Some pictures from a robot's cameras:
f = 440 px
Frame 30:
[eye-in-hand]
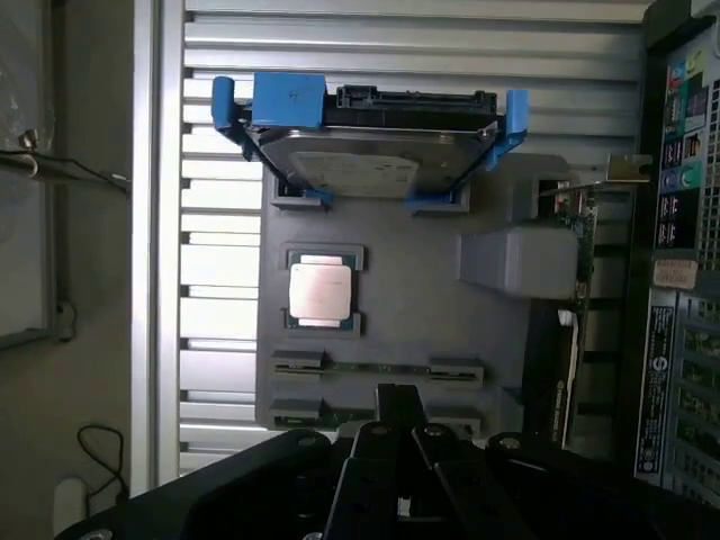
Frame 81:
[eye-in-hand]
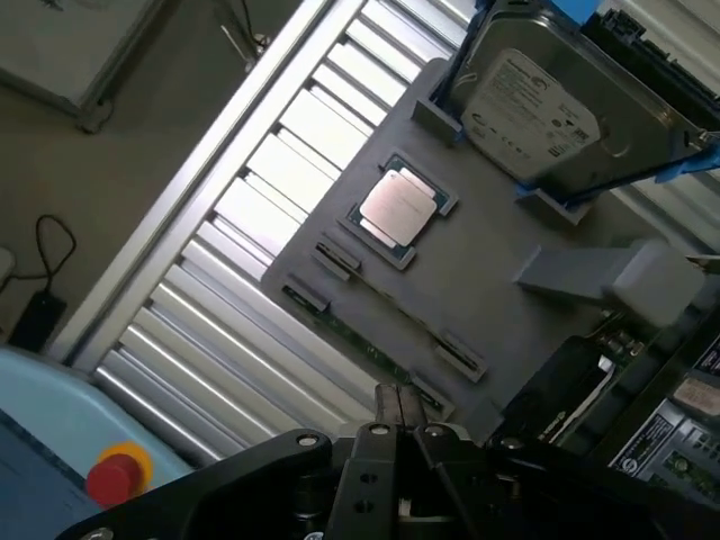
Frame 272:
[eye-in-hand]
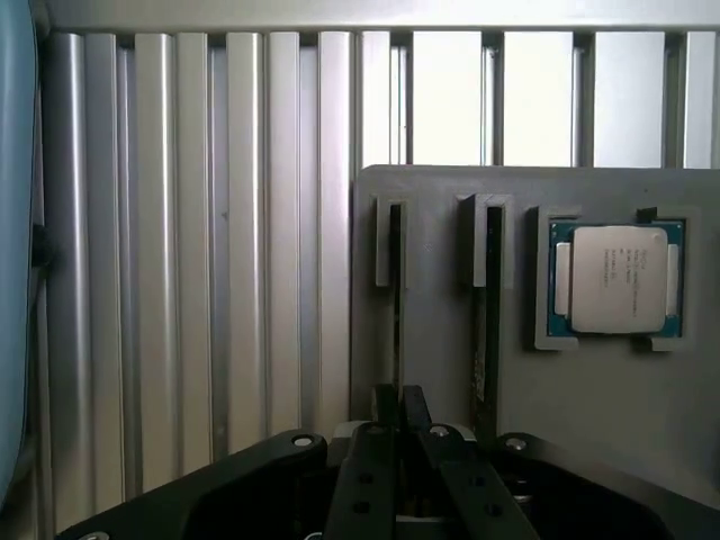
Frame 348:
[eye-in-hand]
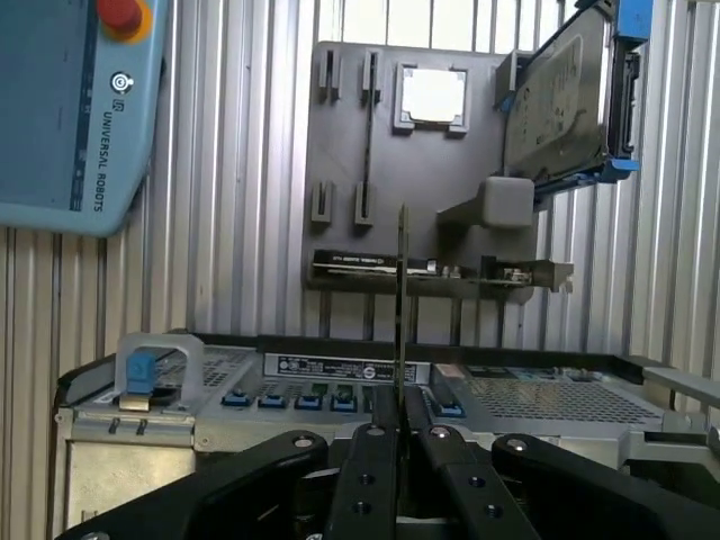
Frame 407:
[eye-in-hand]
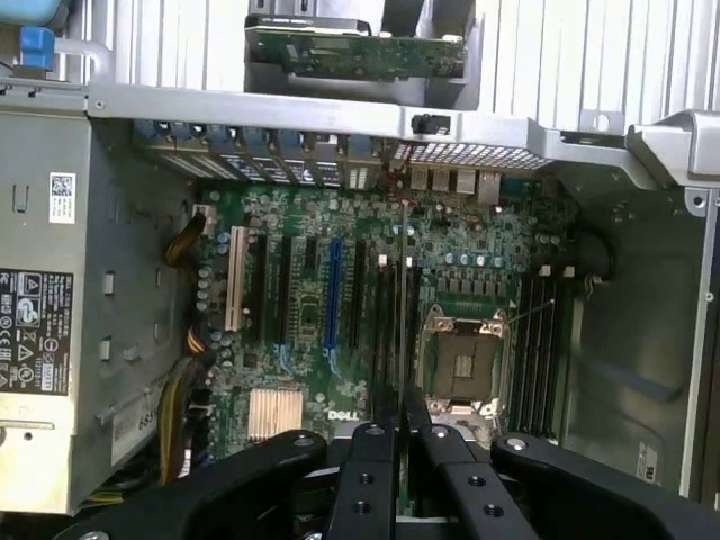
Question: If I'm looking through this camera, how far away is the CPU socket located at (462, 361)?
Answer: 38 cm

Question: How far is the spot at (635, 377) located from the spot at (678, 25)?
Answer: 33 cm

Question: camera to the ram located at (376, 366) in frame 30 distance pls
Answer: 32 cm

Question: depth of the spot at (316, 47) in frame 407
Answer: 33 cm

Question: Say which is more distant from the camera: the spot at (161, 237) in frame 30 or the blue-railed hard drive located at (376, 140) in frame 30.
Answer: The spot at (161, 237) in frame 30

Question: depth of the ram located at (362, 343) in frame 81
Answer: 32 cm

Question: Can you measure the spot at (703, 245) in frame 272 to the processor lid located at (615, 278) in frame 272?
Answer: 5 cm

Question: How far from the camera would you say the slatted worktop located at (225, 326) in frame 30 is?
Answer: 33 cm

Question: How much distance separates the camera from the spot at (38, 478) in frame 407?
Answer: 23 cm

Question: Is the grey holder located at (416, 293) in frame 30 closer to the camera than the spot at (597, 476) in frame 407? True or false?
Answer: False

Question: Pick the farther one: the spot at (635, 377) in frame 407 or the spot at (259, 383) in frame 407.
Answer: The spot at (259, 383) in frame 407

